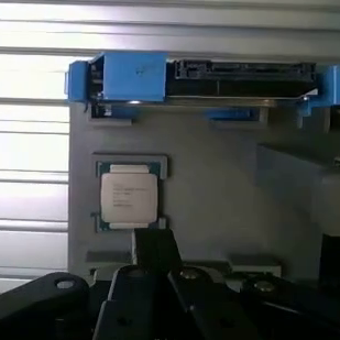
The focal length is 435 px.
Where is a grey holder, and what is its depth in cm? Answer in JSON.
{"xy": [217, 183], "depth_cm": 33.5}
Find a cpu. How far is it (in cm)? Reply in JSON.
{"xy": [128, 197], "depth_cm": 32.3}
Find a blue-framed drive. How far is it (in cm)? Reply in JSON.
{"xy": [205, 79], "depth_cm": 18.5}
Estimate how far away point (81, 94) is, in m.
0.177
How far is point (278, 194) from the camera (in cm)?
28.1
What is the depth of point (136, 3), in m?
0.338
